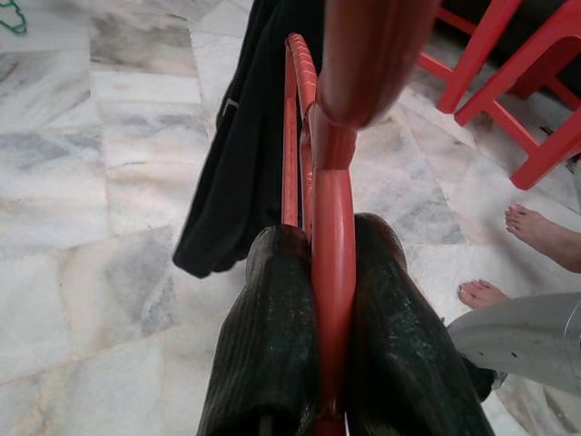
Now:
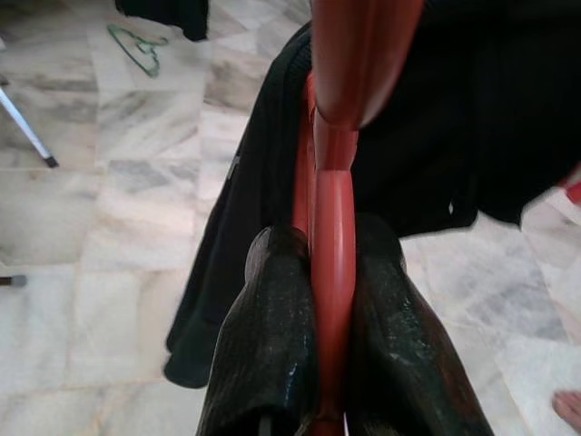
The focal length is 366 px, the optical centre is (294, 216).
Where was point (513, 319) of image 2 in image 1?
[422, 232]
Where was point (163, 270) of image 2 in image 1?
[81, 245]
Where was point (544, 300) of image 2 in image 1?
[445, 212]
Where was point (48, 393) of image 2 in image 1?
out of view
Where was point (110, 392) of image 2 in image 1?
[46, 377]
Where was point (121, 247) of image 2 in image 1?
[25, 229]
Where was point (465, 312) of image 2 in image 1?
hidden
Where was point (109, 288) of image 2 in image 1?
[20, 274]
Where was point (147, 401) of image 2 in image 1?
[90, 376]
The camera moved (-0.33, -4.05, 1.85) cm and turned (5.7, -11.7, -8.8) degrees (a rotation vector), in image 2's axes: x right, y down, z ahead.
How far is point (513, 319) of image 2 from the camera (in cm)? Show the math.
Match in image 1: (422, 232)
Lens distortion: small
Without the rotation = (422, 232) rotated by (-5.7, 11.7, 8.8) degrees = (508, 300)
Parallax in y = 300 - 319 = -19 px
Pixels from centre = 300 - 216 = 84 px
Depth = (focal length × move down - pixels from centre × move ahead) / parallax = (366 × (-4.05) - 84 × 1.85) / (-19) = (-1482.3 - 155.4) / (-19) = -1637.7 / (-19) = 86.2 cm
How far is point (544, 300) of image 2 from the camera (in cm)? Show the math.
Match in image 1: (445, 212)
Lens distortion: small
Without the rotation = (445, 212) rotated by (-5.7, 11.7, 8.8) degrees = (539, 282)
Parallax in y = 282 - 300 = -18 px
Pixels from centre = 282 - 216 = 66 px
Depth = (focal length × move down - pixels from centre × move ahead) / parallax = (366 × (-4.05) - 66 × 1.85) / (-18) = (-1482.3 - 122.1) / (-18) = -1604.4 / (-18) = 89.1 cm
